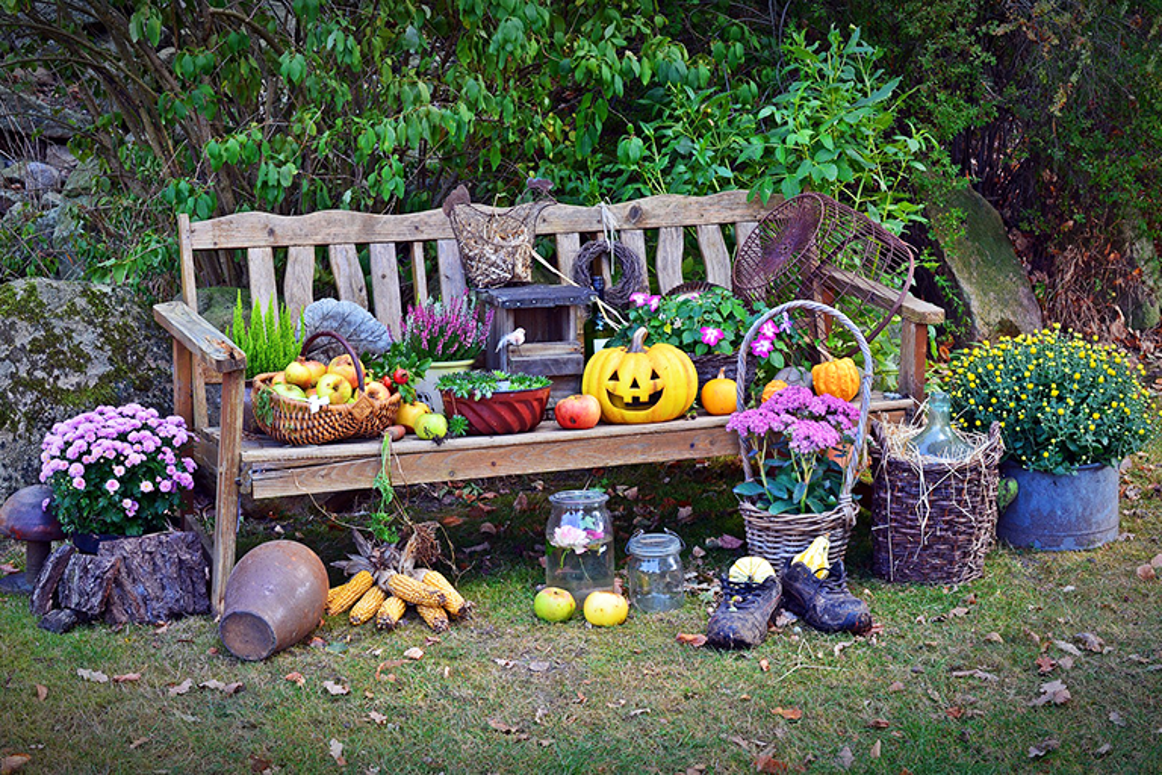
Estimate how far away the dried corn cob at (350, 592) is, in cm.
400.0
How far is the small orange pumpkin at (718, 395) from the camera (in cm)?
441.4
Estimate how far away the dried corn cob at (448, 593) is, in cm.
393.9
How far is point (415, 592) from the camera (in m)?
3.89
